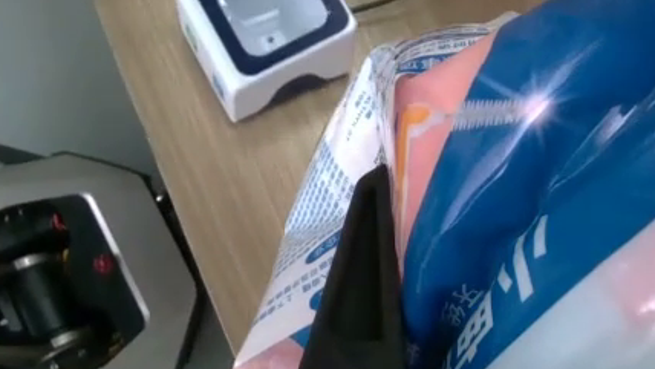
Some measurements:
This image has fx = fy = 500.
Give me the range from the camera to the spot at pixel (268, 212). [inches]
15.5
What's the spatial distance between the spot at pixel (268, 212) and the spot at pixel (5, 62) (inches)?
41.6
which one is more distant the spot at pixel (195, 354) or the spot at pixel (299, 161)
spot at pixel (195, 354)
